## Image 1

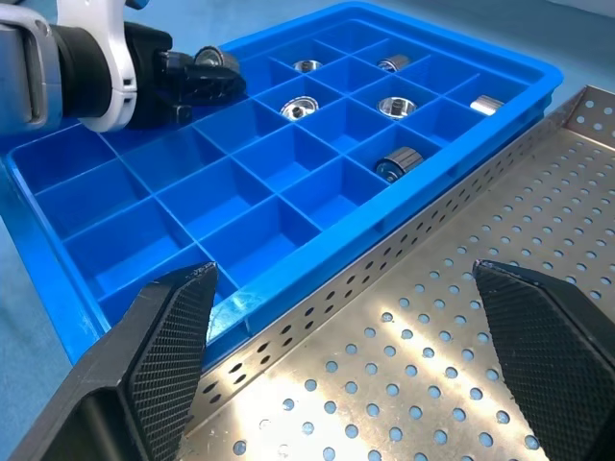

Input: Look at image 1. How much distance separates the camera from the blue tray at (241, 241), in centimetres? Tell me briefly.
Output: Approximately 23.5 cm.
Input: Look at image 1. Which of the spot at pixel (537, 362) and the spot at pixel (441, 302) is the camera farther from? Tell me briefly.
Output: The spot at pixel (441, 302), I'd say.
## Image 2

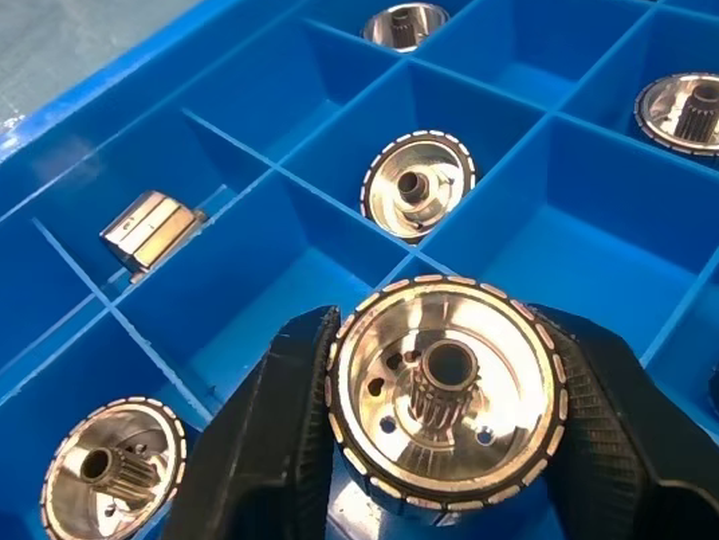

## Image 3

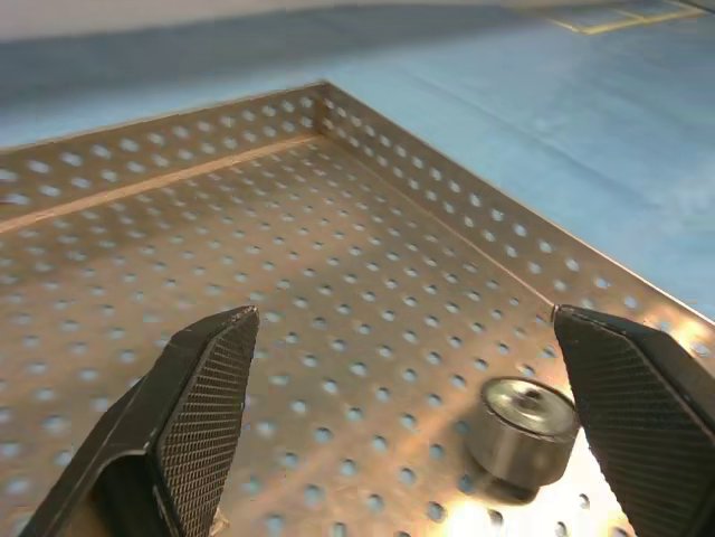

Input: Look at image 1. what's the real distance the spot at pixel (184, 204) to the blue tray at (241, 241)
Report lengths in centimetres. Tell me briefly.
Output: Just about 5.3 cm.
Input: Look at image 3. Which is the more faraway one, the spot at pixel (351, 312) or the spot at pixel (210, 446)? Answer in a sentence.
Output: The spot at pixel (351, 312) is deeper.
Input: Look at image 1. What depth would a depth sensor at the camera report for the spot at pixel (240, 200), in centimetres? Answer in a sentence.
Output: Its depth is about 27.7 cm.
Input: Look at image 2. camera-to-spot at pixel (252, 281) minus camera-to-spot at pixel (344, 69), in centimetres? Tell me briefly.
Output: -3.4 cm.
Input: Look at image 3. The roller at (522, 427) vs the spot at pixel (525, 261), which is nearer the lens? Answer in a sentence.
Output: The roller at (522, 427) is nearer.
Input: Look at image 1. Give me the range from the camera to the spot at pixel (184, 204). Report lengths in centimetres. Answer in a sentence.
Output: I'd estimate 25.7 cm.
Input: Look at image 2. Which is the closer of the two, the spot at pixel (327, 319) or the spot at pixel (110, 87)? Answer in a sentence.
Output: The spot at pixel (327, 319) is nearer.
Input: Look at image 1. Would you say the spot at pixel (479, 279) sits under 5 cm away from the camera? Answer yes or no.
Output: No
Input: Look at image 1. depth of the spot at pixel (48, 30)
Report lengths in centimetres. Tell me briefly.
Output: 18.1 cm or so.
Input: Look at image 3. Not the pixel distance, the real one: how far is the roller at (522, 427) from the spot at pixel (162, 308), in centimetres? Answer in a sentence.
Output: I get 15.8 cm.
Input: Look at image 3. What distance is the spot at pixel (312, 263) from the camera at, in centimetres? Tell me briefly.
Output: Roughly 23.4 cm.
